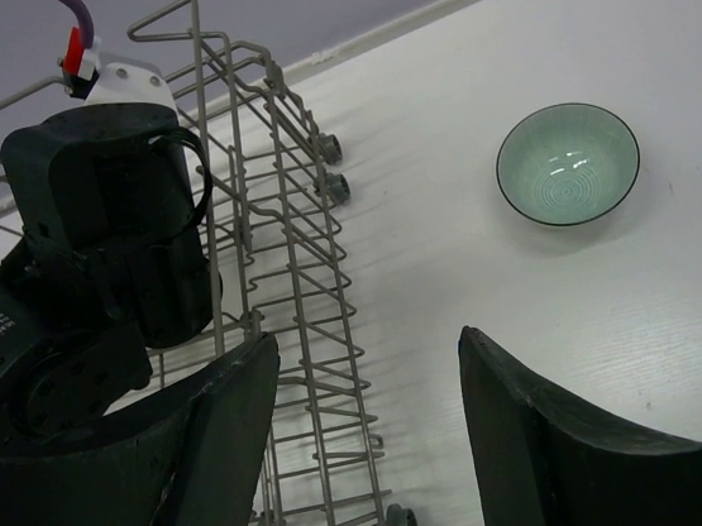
Can I get the width of the teal bowl? Measure in m. -> around 0.112 m
Estimate how far from the lens the teal bowl is. Measure in m. -> around 0.454 m
How far does the table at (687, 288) sit from the teal bowl at (569, 163)? Measure in m. -> around 0.146 m
